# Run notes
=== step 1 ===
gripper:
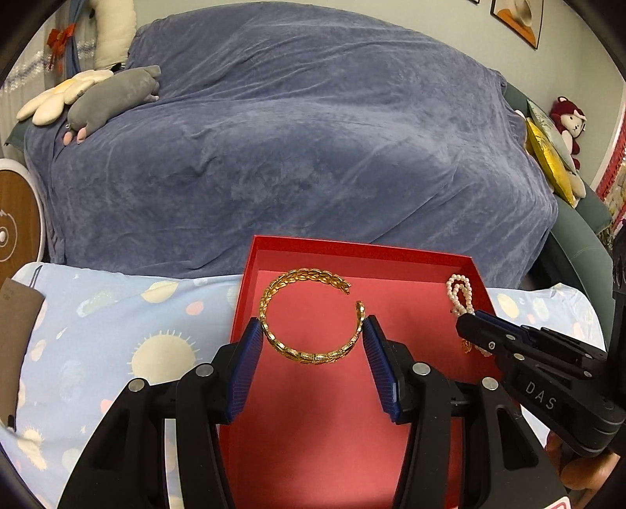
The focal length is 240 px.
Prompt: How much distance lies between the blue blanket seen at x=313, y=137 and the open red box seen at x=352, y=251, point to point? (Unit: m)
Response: approximately 0.426 meters

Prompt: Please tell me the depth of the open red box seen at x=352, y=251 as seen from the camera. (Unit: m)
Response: approximately 0.235 meters

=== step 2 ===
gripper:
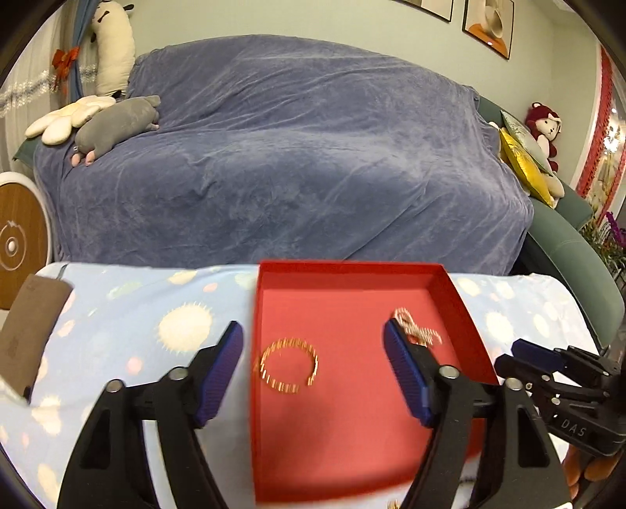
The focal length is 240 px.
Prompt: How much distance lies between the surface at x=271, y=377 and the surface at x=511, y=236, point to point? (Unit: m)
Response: approximately 1.139 meters

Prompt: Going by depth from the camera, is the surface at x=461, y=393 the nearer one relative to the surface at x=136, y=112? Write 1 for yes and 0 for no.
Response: 1

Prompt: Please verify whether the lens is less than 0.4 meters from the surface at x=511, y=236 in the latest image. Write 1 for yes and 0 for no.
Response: 0

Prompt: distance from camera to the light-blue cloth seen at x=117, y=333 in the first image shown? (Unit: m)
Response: approximately 0.171 meters

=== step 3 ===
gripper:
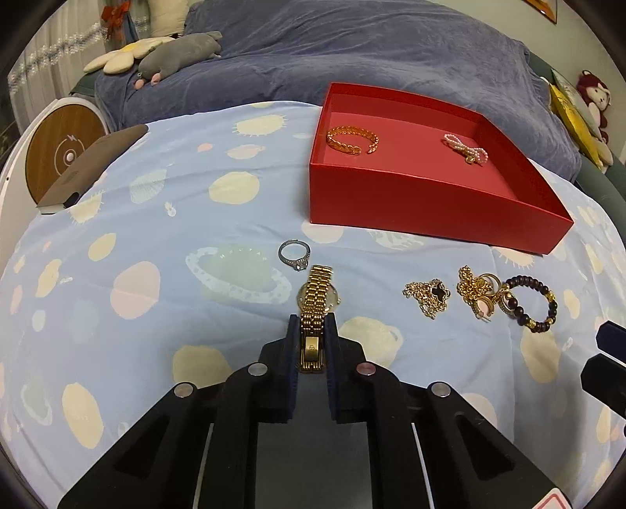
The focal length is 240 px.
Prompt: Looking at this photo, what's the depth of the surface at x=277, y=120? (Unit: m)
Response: approximately 0.279 meters

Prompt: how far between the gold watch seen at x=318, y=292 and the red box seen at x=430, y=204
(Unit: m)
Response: approximately 0.092 meters

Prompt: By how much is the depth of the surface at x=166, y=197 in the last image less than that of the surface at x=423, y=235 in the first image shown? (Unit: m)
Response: 0.489 meters

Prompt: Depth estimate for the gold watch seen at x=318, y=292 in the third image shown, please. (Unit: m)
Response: approximately 0.133 meters

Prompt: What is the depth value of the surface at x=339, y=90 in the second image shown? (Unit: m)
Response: approximately 0.863 meters

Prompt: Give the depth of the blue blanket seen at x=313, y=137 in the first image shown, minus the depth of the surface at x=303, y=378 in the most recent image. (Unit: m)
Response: 0.429 meters

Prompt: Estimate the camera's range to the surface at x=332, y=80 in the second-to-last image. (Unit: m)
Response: approximately 0.851 meters

